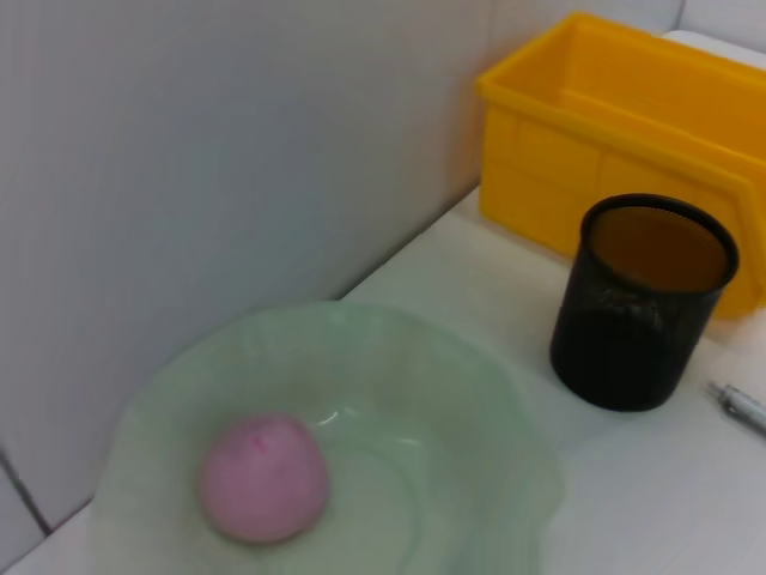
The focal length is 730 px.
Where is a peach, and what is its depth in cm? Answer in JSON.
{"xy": [262, 478], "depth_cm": 35.2}
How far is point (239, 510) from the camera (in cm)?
35.3
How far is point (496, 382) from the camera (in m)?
0.390
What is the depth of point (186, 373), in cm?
39.2
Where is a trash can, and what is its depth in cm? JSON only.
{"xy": [621, 156], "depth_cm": 45.5}
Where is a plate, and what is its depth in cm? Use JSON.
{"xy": [454, 397], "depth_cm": 40.1}
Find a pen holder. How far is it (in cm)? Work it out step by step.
Position in the image: (640, 312)
Edge pixels: (580, 397), (681, 202)
Span in pixels = sqrt((681 - 580)^2 + (397 - 202)^2) = 220 px
Real span ≈ 12.8 cm
Depth = focal length * real span / span in pixels = 730 * 12.8 / 220 = 42.5 cm
